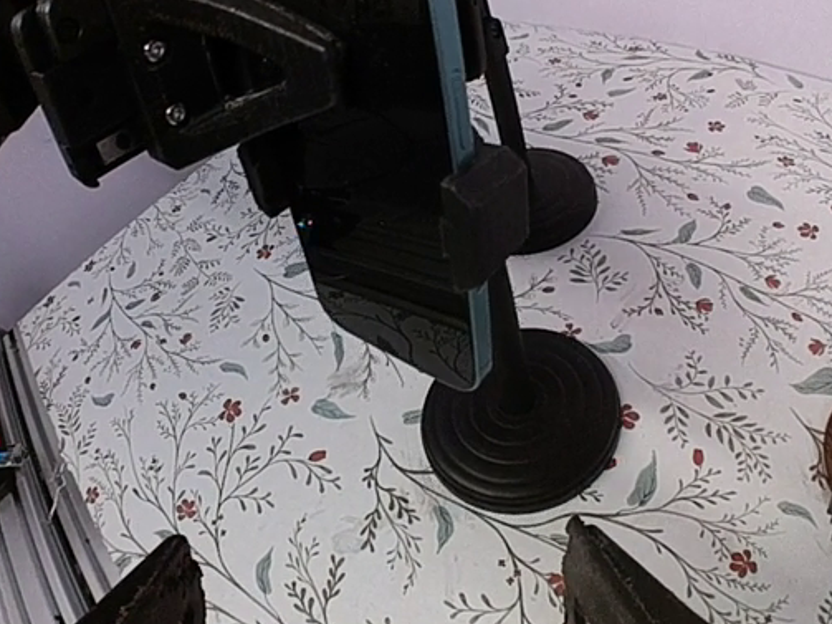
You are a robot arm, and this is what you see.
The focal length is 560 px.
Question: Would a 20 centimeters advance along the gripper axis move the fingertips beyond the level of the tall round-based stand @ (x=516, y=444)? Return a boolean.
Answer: True

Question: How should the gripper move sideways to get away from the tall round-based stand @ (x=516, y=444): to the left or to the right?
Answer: Left

